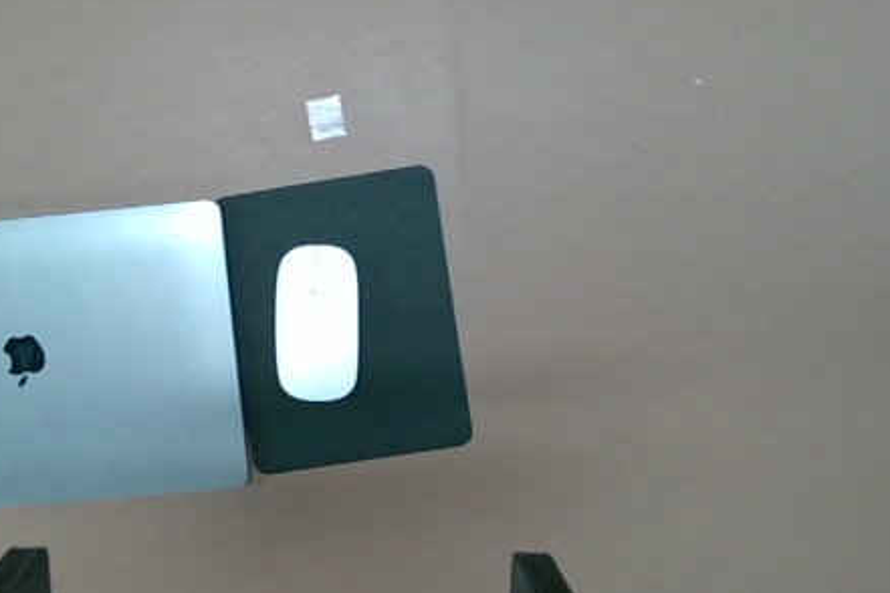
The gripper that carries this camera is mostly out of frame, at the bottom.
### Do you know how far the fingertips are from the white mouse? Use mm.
402

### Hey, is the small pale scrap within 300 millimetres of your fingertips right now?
Nope.

